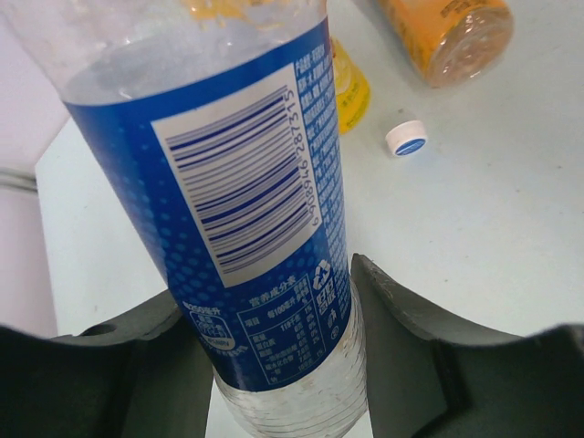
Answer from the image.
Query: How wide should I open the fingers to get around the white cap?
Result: 3.0 cm
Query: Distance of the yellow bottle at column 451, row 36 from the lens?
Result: 24.2 cm
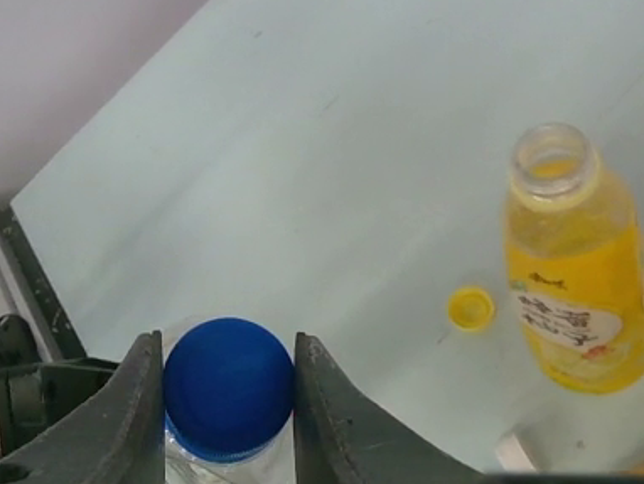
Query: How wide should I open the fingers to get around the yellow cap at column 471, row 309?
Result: 3.0 cm
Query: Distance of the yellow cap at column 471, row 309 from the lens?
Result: 44.1 cm
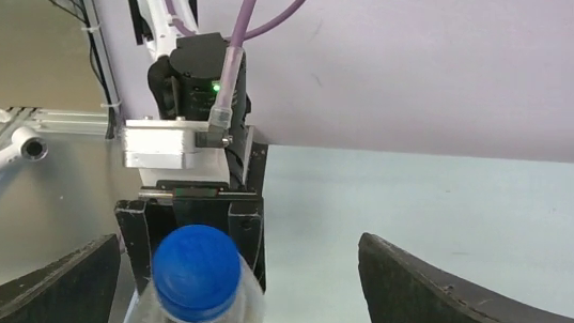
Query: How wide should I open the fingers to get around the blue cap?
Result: 3.1 cm
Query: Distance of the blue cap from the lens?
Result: 14.3 cm
